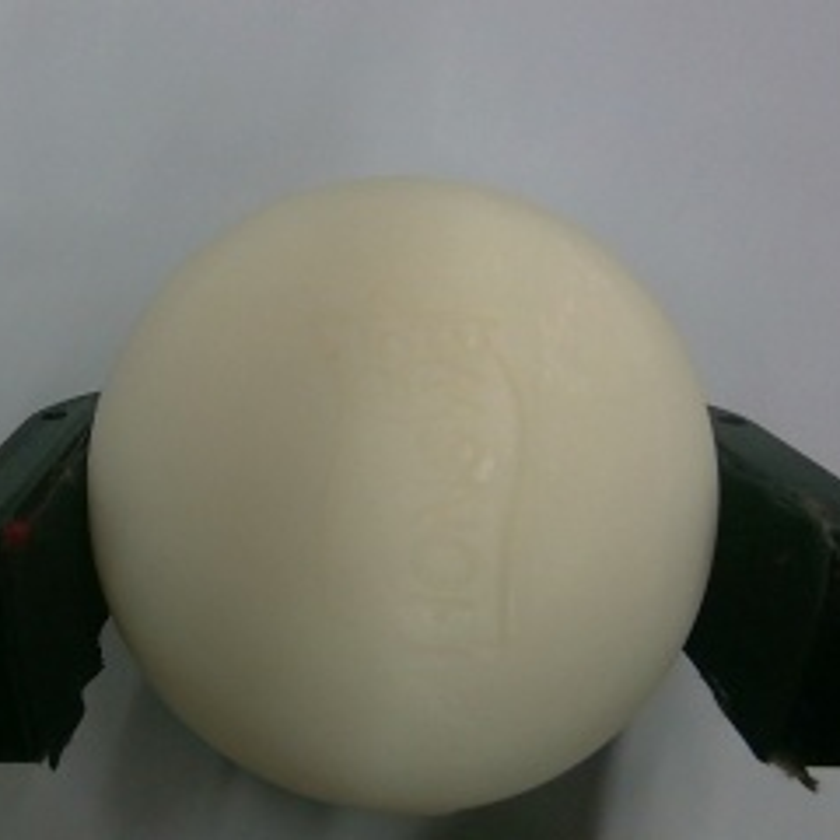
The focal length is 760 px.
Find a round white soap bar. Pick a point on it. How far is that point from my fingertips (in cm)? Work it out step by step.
Where the fingertips would meet: pixel (376, 470), depth ≈ 11.4 cm
Round white soap bar: pixel (407, 477), depth ≈ 6.9 cm
Ahead = object depth - fingertip depth = 6.9 - 11.4 = -4.5 cm
Right of the fingertips ≈ -0.1 cm
Down from the fingertips ≈ -0.2 cm
Straight-line distance = √(ahead² + right² + down²) = √((-4.5)² + (-0.1)² + (-0.2)²) = 4.5 cm
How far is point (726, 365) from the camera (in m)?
0.121
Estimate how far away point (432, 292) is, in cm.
7.1
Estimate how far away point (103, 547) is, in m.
0.081
